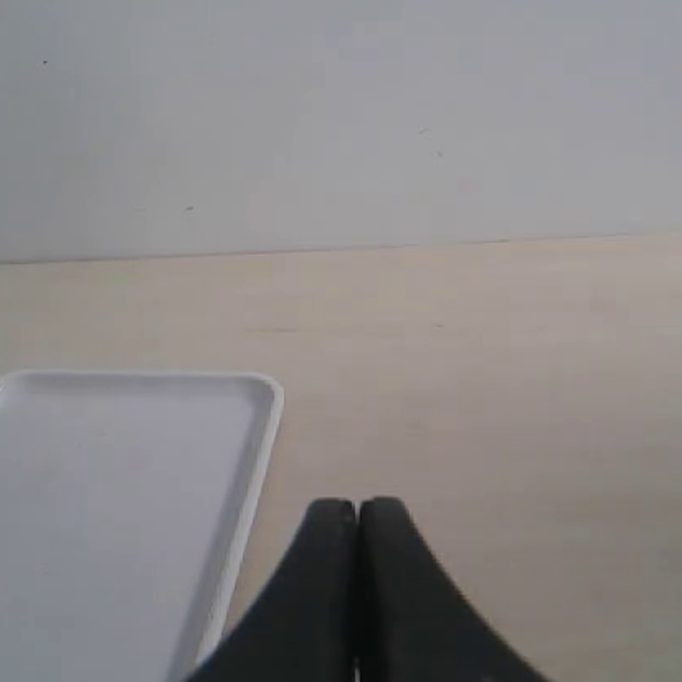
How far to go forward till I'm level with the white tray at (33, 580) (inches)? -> Estimated 8.5 in.
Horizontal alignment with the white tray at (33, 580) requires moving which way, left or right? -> For the white tray at (33, 580), it's left.
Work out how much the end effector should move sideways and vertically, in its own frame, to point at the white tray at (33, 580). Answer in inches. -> Move the gripper 5.7 in left and 6.5 in down.
